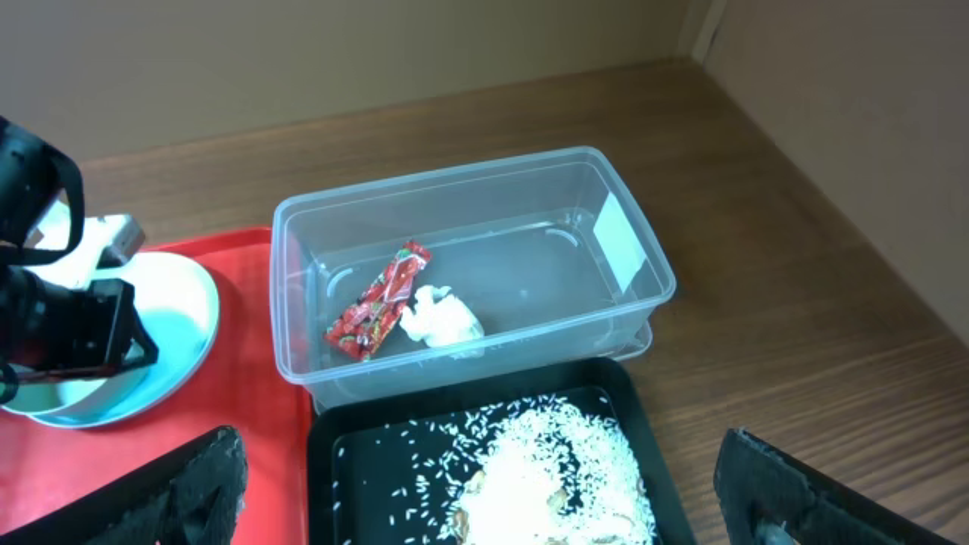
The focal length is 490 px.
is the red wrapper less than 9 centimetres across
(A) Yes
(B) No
(A) Yes
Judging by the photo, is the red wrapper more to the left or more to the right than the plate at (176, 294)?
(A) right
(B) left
(A) right
